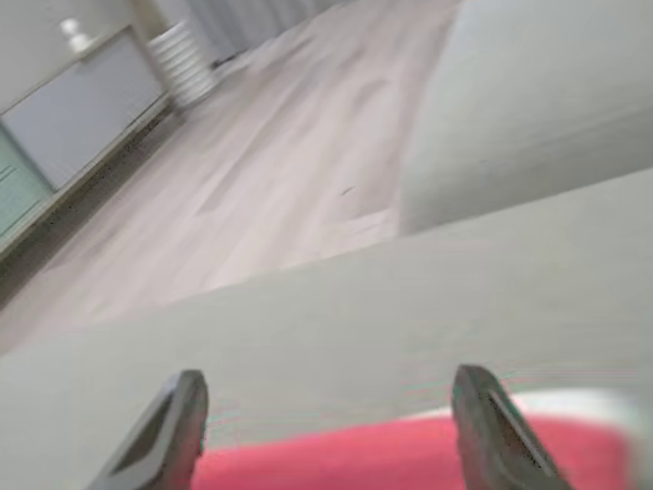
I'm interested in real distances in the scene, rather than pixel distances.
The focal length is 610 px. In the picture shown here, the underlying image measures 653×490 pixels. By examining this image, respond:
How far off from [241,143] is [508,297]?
2.091 meters

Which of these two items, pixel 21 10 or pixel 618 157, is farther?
pixel 21 10

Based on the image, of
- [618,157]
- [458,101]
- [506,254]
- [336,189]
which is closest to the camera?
[506,254]

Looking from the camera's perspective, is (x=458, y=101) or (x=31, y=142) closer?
(x=458, y=101)

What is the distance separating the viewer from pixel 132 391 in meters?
0.334

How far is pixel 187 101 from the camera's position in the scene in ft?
10.908

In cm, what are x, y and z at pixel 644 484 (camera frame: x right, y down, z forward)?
(8.1, 6.0, 14.8)

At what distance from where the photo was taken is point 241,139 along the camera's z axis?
2.297m

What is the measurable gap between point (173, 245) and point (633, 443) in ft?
5.462

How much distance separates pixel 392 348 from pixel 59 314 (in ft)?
5.619

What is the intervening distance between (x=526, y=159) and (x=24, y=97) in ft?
7.630

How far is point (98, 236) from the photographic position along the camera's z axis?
2203 mm

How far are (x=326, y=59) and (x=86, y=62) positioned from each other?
3.278 ft

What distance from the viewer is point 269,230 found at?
1.478 m

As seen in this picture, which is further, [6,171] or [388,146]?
[6,171]

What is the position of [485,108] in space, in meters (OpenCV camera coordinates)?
(0.124, -0.104, 0.500)

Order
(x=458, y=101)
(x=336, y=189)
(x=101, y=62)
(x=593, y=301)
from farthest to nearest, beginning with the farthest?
(x=101, y=62)
(x=336, y=189)
(x=458, y=101)
(x=593, y=301)

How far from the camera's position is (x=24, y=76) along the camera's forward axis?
2726mm

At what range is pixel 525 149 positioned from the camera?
45.8 centimetres

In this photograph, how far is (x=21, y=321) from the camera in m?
1.872

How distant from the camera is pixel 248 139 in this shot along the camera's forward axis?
2260 millimetres

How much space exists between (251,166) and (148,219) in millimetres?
408

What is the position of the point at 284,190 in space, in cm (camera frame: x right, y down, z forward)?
(-11.2, -13.9, 166.4)
